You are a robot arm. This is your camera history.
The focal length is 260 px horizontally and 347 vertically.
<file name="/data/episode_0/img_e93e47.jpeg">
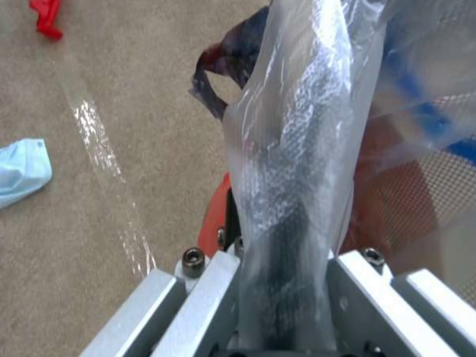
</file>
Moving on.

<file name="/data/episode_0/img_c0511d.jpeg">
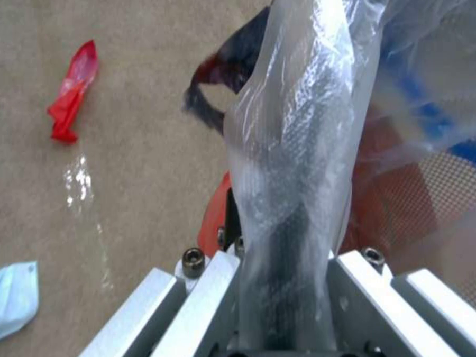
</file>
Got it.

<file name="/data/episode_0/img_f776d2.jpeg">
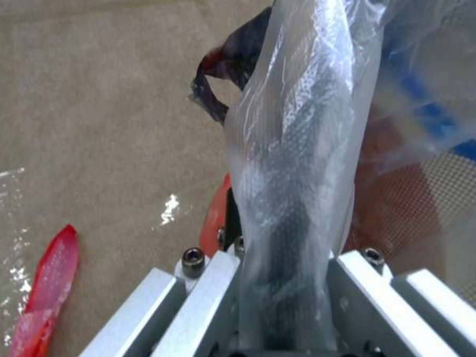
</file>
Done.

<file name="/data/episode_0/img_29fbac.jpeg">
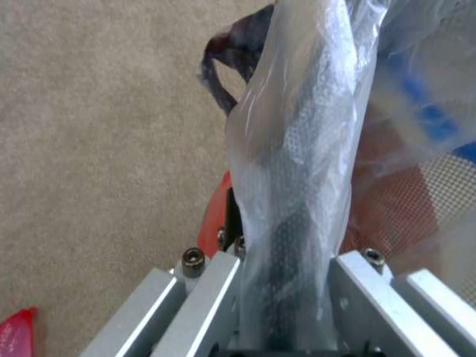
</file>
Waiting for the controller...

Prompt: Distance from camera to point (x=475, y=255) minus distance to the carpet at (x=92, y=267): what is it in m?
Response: -0.184 meters

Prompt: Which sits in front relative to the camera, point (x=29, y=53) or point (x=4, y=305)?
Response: point (x=4, y=305)

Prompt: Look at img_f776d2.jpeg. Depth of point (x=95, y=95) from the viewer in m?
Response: 0.615 meters

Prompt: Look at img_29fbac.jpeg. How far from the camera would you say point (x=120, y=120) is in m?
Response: 0.446 meters

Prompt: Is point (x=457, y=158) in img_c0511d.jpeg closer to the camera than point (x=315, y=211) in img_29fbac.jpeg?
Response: no

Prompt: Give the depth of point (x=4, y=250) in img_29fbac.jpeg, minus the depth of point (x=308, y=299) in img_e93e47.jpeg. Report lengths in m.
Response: 0.238 meters

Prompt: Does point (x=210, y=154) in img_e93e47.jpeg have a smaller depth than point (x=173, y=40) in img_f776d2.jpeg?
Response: yes

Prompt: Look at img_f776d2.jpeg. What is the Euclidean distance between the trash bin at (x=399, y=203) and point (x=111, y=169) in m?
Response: 0.505 meters

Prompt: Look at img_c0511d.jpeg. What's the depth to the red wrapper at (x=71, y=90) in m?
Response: 0.526 meters

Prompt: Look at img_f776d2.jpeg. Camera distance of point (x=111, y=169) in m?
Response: 0.528 meters

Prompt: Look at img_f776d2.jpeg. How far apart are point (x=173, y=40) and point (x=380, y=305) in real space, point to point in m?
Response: 0.821 meters

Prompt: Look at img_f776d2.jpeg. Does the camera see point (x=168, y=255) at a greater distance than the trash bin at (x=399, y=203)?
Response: yes

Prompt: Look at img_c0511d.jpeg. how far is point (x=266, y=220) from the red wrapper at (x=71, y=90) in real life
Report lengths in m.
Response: 0.575 meters

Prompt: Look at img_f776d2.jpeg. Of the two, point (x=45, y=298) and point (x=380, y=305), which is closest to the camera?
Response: point (x=380, y=305)

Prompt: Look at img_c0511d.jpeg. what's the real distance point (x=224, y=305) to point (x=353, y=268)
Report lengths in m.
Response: 0.042 meters

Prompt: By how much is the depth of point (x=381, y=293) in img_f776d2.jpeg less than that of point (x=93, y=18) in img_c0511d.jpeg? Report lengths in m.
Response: 0.617 meters

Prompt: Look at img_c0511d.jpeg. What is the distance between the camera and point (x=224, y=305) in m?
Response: 0.078 meters

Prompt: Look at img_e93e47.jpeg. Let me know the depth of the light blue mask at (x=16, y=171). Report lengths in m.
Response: 0.400 meters

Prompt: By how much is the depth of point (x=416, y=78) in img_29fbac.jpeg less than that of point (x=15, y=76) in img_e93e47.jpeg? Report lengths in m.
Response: 0.329 meters

